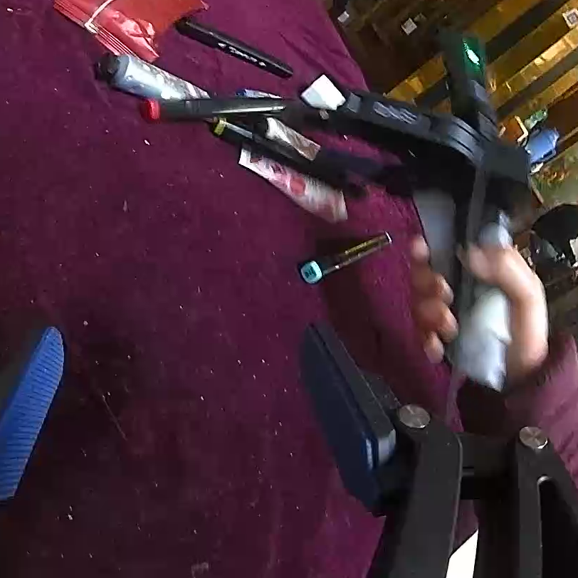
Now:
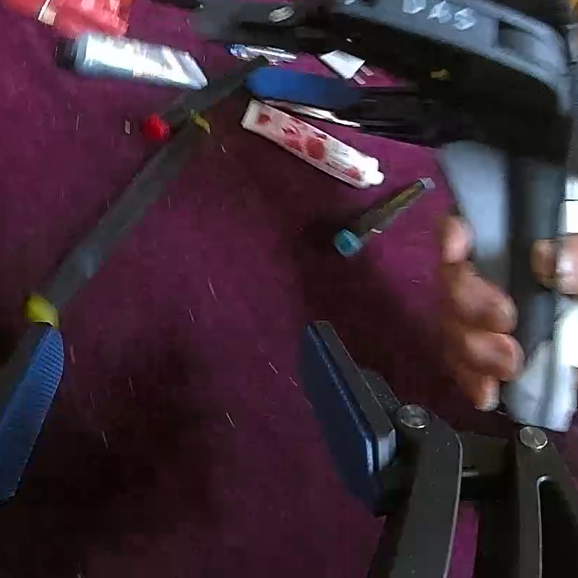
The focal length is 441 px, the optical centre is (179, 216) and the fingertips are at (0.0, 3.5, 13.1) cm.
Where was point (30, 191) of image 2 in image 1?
[63, 187]
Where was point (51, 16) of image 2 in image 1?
[95, 31]
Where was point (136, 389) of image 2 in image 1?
[128, 386]
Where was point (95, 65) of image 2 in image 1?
[130, 83]
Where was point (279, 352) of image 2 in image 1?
[249, 359]
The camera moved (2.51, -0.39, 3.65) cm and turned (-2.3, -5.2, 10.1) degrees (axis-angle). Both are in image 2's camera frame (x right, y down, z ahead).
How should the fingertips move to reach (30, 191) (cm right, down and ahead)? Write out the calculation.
In image 1: (63, 187)
Lens distortion: small
With the camera's turn undone = (63, 187) rotated by (2.3, 5.2, -10.1) degrees = (100, 187)
Shift in x = 100 − 30 = 70 px
Pixels from centre = 100 − 179 = -79 px
Depth = (focal length × move right − pixels from centre × move ahead) ÷ shift = (441 × 2.51 − (-79) × 3.65) ÷ 70 = (1106.91 − (-288.35)) ÷ 70 = 1395.26 ÷ 70 = 19.9 cm
Right of the camera ≈ -7.1 cm
Down from the camera ≈ -1.2 cm
Offset = (right, down, depth) − fingertips = (-7.1, -1.2, 19.9) − (0.0, 3.5, 13.1) = (-7.1, -4.7, 6.8) cm
Is that point where the fingertips would close? no
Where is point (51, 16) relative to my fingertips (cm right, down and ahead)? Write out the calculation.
In image 1: (95, 31)
Lens distortion: too large to triangulate
Depth ≈ 25.7 cm
Right of the camera ≈ -8.3 cm
Down from the camera ≈ -13.0 cm
Offset = (right, down, depth) − fingertips = (-8.3, -13.0, 25.7) − (0.0, 3.5, 13.1) = (-8.3, -16.5, 12.6) cm
Is that point where the fingertips would close? no
